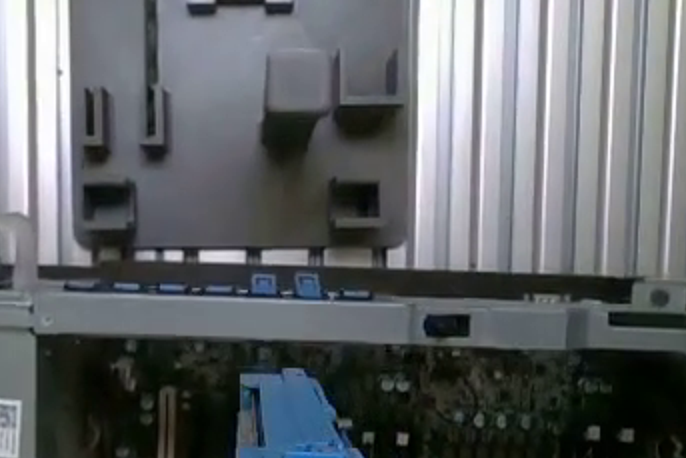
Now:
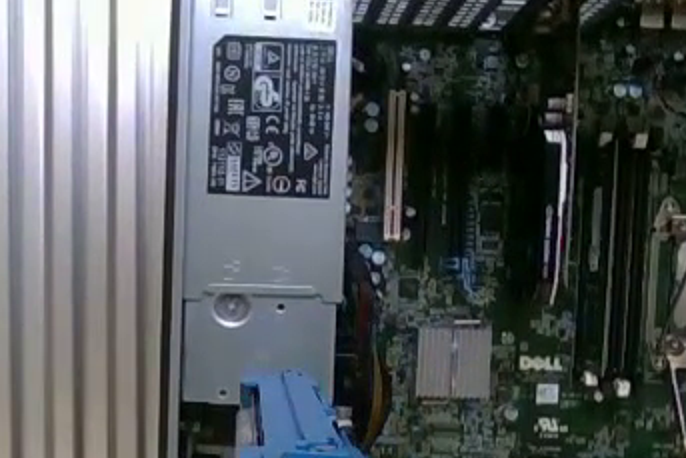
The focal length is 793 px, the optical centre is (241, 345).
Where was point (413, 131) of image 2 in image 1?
[186, 423]
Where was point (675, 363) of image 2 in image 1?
out of view
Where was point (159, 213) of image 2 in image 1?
out of view
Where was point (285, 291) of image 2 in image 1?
out of view
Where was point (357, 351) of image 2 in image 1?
out of view
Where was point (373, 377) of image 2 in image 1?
out of view
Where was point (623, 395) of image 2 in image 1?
out of view
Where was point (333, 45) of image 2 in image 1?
out of view
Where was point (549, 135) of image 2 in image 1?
out of view
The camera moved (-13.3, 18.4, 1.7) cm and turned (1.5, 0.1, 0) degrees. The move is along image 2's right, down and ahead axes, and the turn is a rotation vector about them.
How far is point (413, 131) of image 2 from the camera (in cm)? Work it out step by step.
In image 1: (186, 423)
Lens distortion: small
Without the rotation = (186, 423) rotated by (-1.5, -0.1, 0) degrees = (184, 444)
Disparity in y = 444 - 131 = 313 px
Pixels from centre = 444 - 345 = 99 px
Depth = (focal length · move down - pixels from centre · move ahead) / disparity = (793 · 18.4 - 99 · 1.7) / 313 = (14591.2 - 168.3) / 313 = 14422.9 / 313 = 46.1 cm
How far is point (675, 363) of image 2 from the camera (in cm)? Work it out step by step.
In image 1: out of view, so can't triangulate
Estimated depth ≈ 46.8 cm
